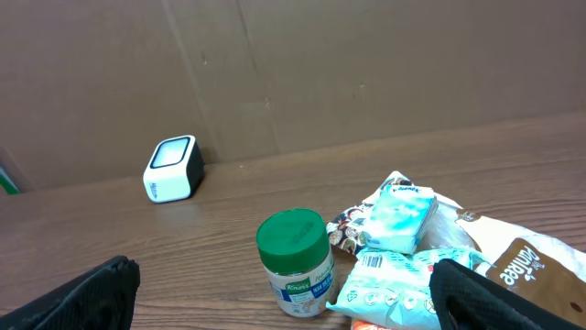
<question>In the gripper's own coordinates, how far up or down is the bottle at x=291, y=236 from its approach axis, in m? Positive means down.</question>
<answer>0.096</answer>
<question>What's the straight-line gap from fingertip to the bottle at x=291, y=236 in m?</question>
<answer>0.169</answer>
